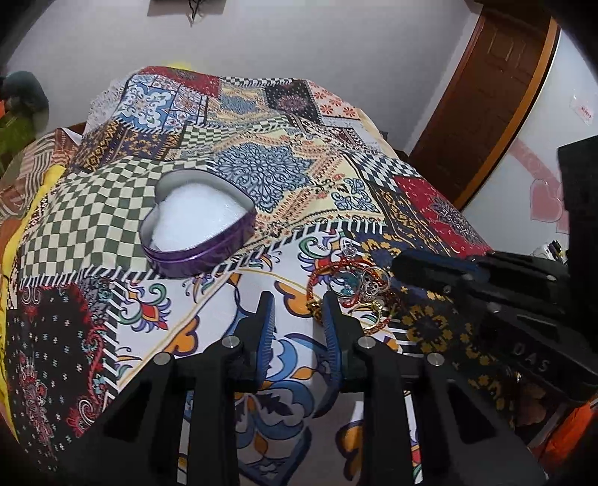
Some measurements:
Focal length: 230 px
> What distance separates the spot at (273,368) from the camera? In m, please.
about 0.106 m
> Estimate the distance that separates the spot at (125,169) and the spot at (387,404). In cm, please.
about 32.2 cm
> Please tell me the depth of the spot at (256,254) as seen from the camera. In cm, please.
about 18.4 cm
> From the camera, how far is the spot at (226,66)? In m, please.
about 0.960 m
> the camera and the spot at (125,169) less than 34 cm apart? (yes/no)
yes
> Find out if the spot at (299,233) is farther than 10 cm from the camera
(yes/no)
yes
